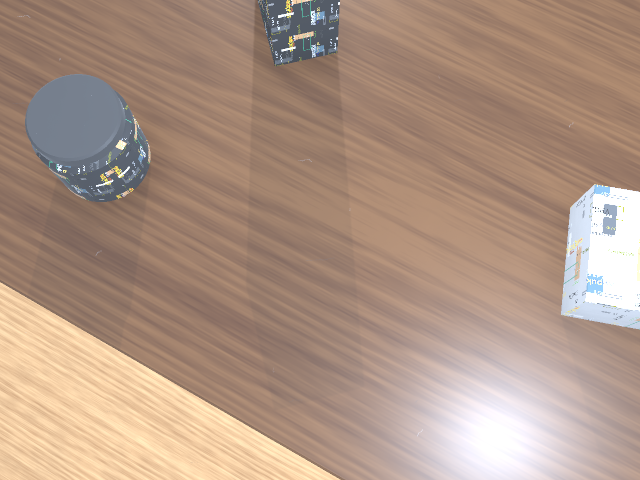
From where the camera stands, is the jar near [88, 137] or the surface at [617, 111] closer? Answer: the jar near [88, 137]
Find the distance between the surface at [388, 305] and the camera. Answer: 61.8 cm
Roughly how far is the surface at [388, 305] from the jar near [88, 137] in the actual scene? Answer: 29.3 cm
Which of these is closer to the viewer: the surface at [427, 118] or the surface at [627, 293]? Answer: the surface at [627, 293]
